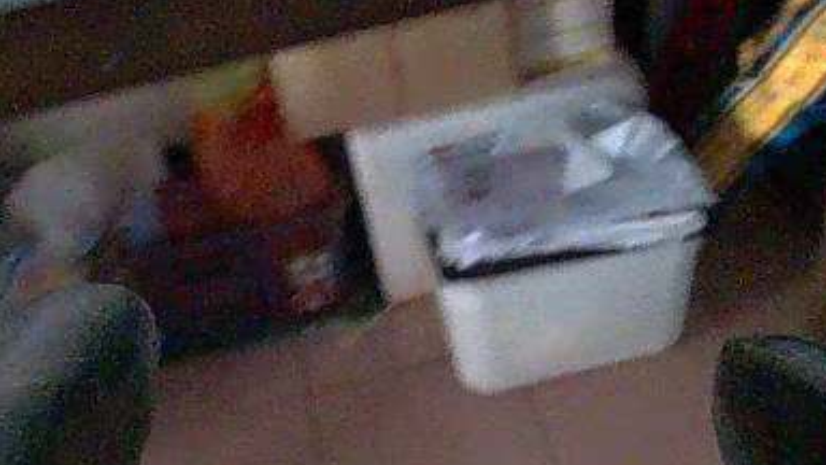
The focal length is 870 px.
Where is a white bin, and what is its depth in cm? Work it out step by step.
Location: (525, 326)
Edges: (448, 337), (686, 299)
Apparent size = √((686 − 448)² + (337 − 299)²) = 241 px
Physical size ≈ 29.3 cm
Distance from the camera = focal length × physical size ÷ apparent size = 870 × 29.3 ÷ 241 = 105.8 cm
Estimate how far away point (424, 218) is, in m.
1.016
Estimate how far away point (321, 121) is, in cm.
110.2
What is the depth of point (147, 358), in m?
0.099
